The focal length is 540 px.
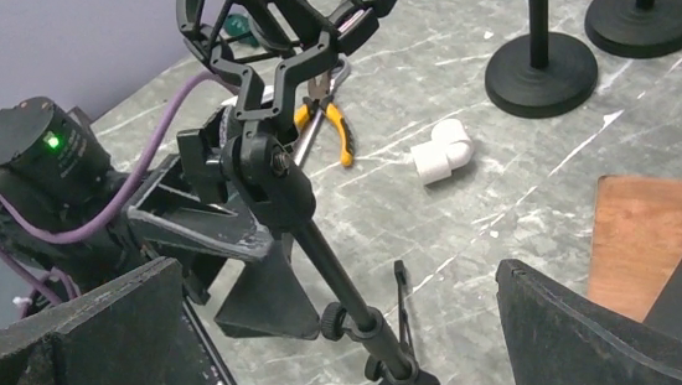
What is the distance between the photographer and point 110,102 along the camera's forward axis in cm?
79.6

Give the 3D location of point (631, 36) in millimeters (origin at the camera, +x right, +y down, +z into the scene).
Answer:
(288, -155, 524)

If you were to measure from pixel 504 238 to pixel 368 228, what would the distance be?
125mm

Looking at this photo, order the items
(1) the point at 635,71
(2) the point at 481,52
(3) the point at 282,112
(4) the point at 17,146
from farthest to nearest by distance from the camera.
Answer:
(2) the point at 481,52, (1) the point at 635,71, (4) the point at 17,146, (3) the point at 282,112

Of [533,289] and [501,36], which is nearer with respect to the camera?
[533,289]

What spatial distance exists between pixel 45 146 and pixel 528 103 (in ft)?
1.352

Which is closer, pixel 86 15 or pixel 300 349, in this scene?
pixel 300 349

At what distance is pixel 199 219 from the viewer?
0.290 metres

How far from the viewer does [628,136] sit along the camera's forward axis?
47.9cm

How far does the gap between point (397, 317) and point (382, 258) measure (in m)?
0.059

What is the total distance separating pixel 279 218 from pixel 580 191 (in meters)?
0.352

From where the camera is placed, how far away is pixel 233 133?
194 mm

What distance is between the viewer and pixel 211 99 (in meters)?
0.697

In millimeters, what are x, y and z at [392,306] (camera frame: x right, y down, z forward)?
(44, 98, 459)

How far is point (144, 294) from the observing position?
0.124m

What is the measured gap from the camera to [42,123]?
0.326m

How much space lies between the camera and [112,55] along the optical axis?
0.756 metres

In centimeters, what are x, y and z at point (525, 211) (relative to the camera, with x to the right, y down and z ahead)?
(16.3, 1.7, 47.1)

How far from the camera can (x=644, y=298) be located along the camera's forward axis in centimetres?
38.6

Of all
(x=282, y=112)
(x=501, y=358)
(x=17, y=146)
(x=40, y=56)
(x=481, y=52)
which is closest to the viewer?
(x=282, y=112)

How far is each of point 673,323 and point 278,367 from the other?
11.92 inches

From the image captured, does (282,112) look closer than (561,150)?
Yes

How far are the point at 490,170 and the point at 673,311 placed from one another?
211 millimetres
